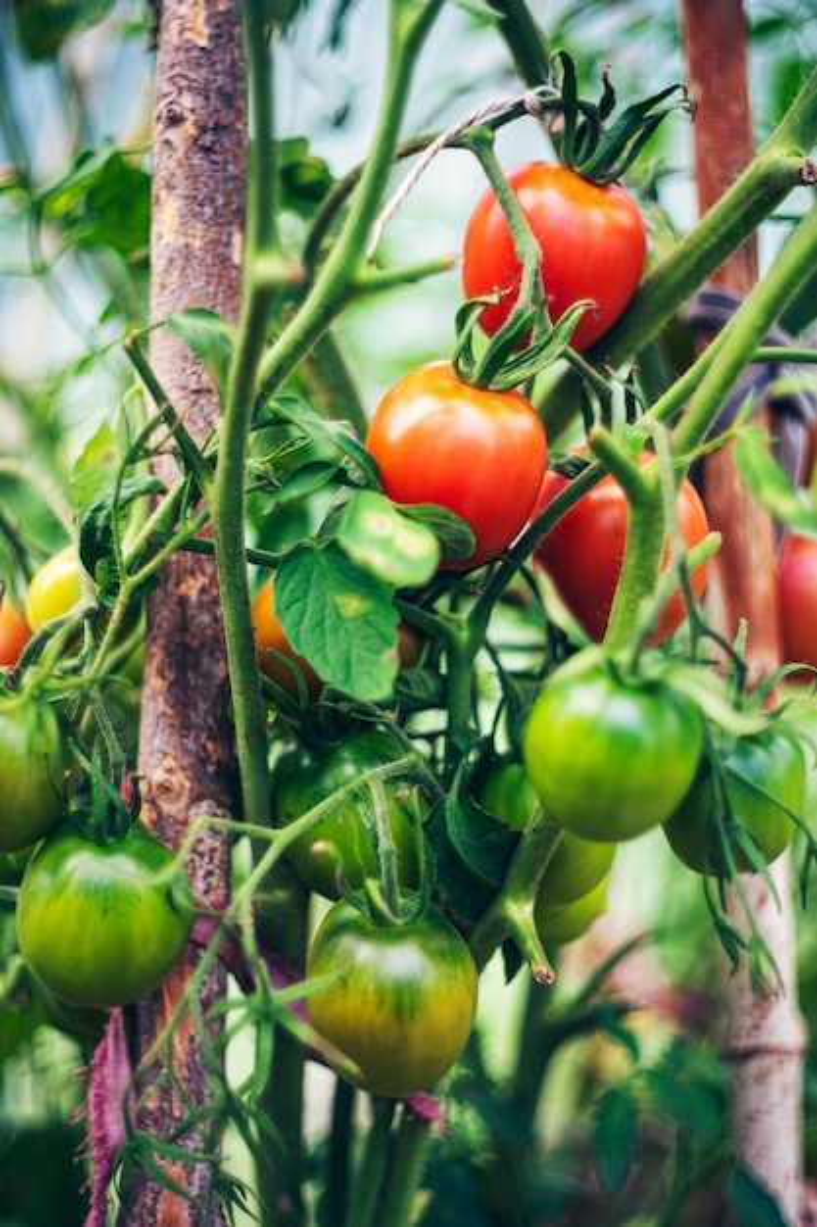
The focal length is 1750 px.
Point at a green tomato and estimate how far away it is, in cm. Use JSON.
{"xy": [392, 996], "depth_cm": 55.7}
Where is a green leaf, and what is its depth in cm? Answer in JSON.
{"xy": [339, 620], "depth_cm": 55.0}
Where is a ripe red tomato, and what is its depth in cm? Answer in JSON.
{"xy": [461, 453], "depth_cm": 58.7}
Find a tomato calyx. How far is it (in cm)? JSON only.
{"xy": [592, 130], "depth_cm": 67.1}
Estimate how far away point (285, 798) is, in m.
0.63
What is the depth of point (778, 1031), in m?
0.79
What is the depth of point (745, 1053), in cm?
79.5
